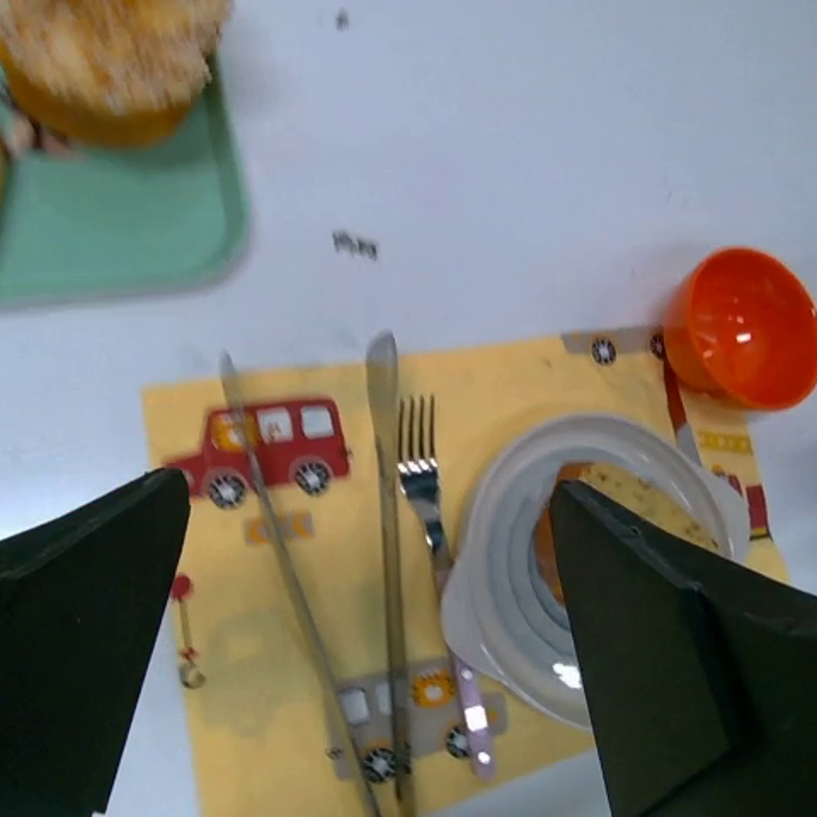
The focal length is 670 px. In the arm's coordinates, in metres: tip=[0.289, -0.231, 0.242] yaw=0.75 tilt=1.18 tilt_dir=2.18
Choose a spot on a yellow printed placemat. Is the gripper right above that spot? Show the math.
Yellow printed placemat: at (266, 756)
Going straight down, the gripper lands at: (245, 555)
Offset right in the image ≈ 0.018 m
Offset up in the image ≈ -0.100 m
Image right, in the arm's axes = (cos(yaw), sin(yaw)) = (cos(0.75), sin(0.75)) = (0.732, 0.682)
Image up, in the arm's axes = (-sin(yaw), cos(yaw)) = (-0.682, 0.732)
Move = offset right × image right + offset up × image up = 0.018 × (0.732, 0.682) + (-0.100) × (-0.682, 0.732) = (0.081, -0.061) m
Target = tip + move = (0.289, -0.231) + (0.081, -0.061) = (0.370, -0.292) m
Distance to move = √(0.081² + (-0.061)²) = 0.101 m
Lined up (within 0.02 m)? 0.101 ≥ 0.02, so no
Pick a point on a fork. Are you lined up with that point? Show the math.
Fork: at (417, 463)
Going straight down, the gripper lands at: (245, 555)
Offset right in the image ≈ 0.096 m
Offset up in the image ≈ 0.056 m
Image right, in the arm's axes = (cos(yaw), sin(yaw)) = (cos(0.75), sin(0.75)) = (0.732, 0.682)
Image up, in the arm's axes = (-sin(yaw), cos(yaw)) = (-0.682, 0.732)
Move = offset right × image right + offset up × image up = 0.096 × (0.732, 0.682) + 0.056 × (-0.682, 0.732) = (0.032, 0.106) m
Target = tip + move = (0.289, -0.231) + (0.032, 0.106) = (0.321, -0.125) m
Distance to move = √(0.032² + 0.106²) = 0.111 m
Lined up (within 0.02 m)? 0.111 ≥ 0.02, so no
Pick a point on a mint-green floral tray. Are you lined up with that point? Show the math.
Mint-green floral tray: at (99, 222)
Going straight down, the gripper lands at: (245, 555)
Offset right in the image ≈ -0.093 m
Offset up in the image ≈ 0.178 m
Image right, in the arm's axes = (cos(yaw), sin(yaw)) = (cos(0.75), sin(0.75)) = (0.732, 0.682)
Image up, in the arm's axes = (-sin(yaw), cos(yaw)) = (-0.682, 0.732)
Move = offset right × image right + offset up × image up = -0.093 × (0.732, 0.682) + 0.178 × (-0.682, 0.732) = (-0.189, 0.067) m
Target = tip + move = (0.289, -0.231) + (-0.189, 0.067) = (0.100, -0.164) m
Distance to move = √((-0.189)² + 0.067²) = 0.201 m
Lined up (within 0.02 m)? 0.201 ≥ 0.02, so no
